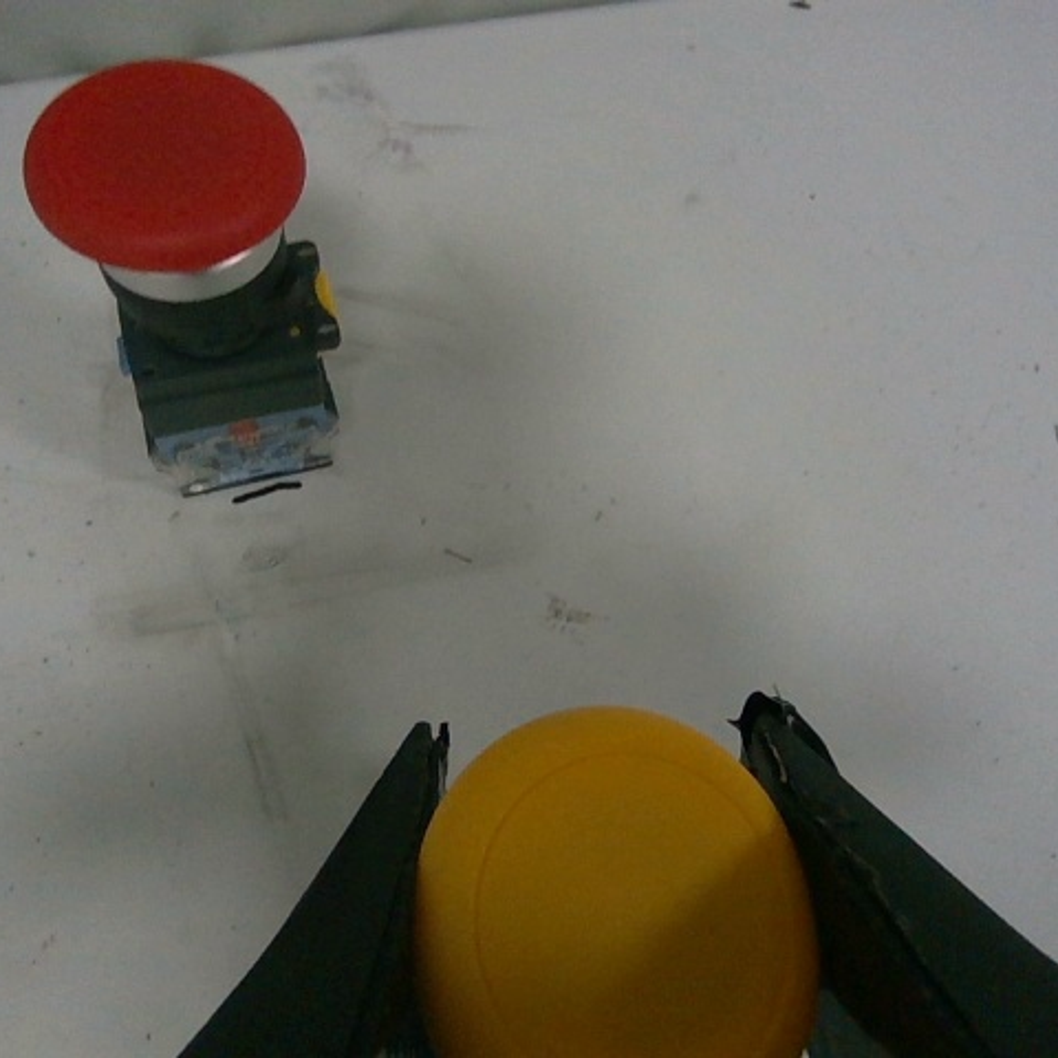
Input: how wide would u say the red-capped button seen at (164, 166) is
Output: 1.5 inches
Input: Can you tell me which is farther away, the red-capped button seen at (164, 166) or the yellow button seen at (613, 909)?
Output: The red-capped button
